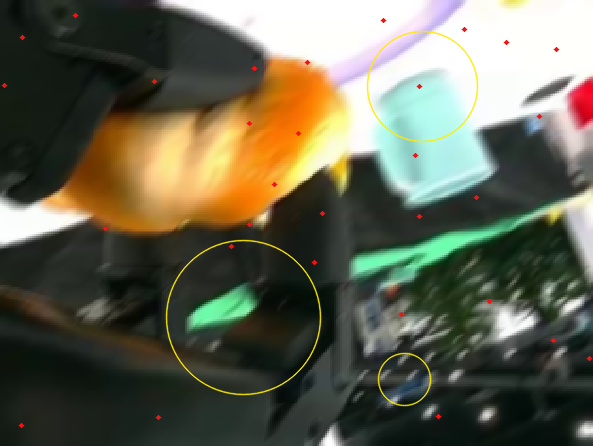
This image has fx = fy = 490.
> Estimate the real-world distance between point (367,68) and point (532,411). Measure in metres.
roughly 5.58 m
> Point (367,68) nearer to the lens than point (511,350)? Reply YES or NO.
YES
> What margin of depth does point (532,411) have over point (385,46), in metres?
roughly 4.62 m
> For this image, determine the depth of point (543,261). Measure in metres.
roughly 3.89 m
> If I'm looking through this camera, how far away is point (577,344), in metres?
roughly 4.74 m
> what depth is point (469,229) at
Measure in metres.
roughly 0.94 m
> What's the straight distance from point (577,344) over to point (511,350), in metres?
roughly 0.60 m
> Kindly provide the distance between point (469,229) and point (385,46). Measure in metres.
roughly 0.70 m
